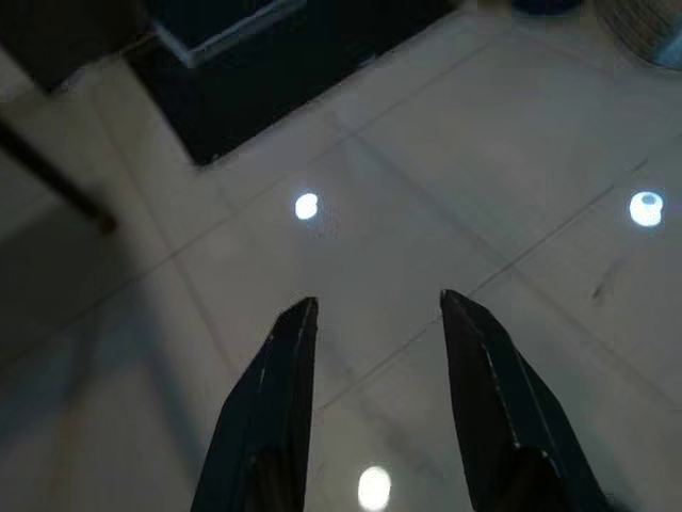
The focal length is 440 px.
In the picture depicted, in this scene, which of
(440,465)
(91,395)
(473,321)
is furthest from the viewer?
(91,395)

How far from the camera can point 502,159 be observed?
99.9 centimetres

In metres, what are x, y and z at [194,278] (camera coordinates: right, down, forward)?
(-0.355, 0.059, 1.032)

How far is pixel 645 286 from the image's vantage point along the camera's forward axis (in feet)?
2.607

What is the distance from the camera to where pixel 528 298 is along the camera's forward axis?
830 millimetres

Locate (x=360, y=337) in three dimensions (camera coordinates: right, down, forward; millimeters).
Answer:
(30, 164, 860)

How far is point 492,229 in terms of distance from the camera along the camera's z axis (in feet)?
3.003

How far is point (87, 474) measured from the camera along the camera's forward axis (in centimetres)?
84.8

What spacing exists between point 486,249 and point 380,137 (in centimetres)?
42.6

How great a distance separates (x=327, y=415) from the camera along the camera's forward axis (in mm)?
800

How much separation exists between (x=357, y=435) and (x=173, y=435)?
363mm

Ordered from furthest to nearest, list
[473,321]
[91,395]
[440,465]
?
[91,395] > [440,465] > [473,321]

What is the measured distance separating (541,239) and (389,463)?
0.520 m

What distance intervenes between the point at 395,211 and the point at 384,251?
10.6 cm

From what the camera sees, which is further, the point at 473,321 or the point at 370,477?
the point at 370,477

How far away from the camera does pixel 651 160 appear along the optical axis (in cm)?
90.7

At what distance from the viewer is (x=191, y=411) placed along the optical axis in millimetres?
859

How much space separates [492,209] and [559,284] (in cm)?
20.9

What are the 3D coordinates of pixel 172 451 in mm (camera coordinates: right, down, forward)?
(-329, 376, 829)

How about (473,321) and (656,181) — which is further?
(656,181)

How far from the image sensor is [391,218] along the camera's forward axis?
0.987m

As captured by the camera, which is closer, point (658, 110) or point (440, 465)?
point (440, 465)

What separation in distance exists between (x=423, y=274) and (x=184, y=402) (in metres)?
0.544
